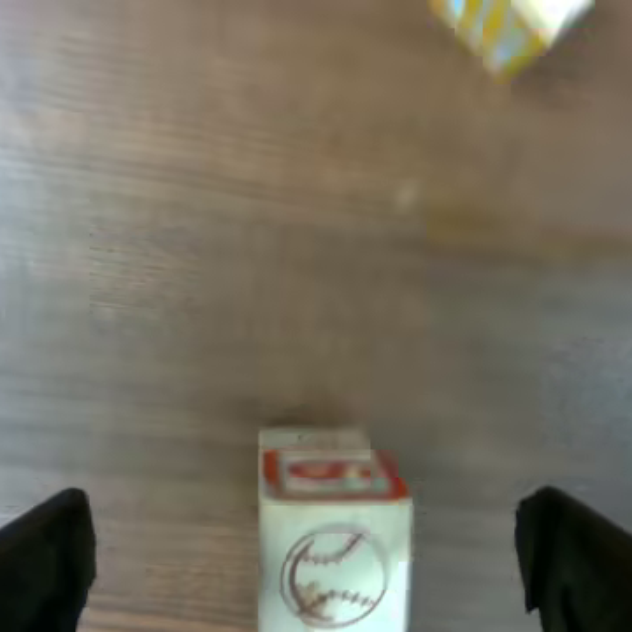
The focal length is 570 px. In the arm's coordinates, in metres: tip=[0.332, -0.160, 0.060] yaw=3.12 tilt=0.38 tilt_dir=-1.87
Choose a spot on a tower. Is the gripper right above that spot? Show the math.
Tower: at (332, 543)
Spot straight below the gripper: (303, 489)
Offset right in the image ≈ 0.005 m
Offset up in the image ≈ -0.009 m
Image right, in the arm's axes = (cos(yaw), sin(yaw)) = (cos(3.12), sin(3.12)) = (-1.000, 0.022)
Image up, in the arm's axes = (-sin(yaw), cos(yaw)) = (-0.022, -1.000)
Move = offset right × image right + offset up × image up = 0.005 × (-1.000, 0.022) + (-0.009) × (-0.022, -1.000) = (-0.005, 0.009) m
New position = tip + move = (0.332, -0.160) + (-0.005, 0.009) = (0.327, -0.151) m
Length of the move = √((-0.005)² + 0.009²) = 0.010 m
Lined up (within 0.02 m)? 0.010 < 0.02, so yes
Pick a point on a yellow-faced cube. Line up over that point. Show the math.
Yellow-faced cube: at (508, 27)
Spot straight below the gripper: (303, 489)
Offset right in the image ≈ 0.053 m
Offset up in the image ≈ 0.101 m
Image right, in the arm's axes = (cos(yaw), sin(yaw)) = (cos(3.12), sin(3.12)) = (-1.000, 0.022)
Image up, in the arm's axes = (-sin(yaw), cos(yaw)) = (-0.022, -1.000)
Move = offset right × image right + offset up × image up = 0.053 × (-1.000, 0.022) + 0.101 × (-0.022, -1.000) = (-0.055, -0.100) m
New position = tip + move = (0.332, -0.160) + (-0.055, -0.100) = (0.277, -0.260) m
Length of the move = √((-0.055)² + (-0.100)²) = 0.114 m
Lined up before moving (within 0.02 m)? 0.114 ≥ 0.02, so no
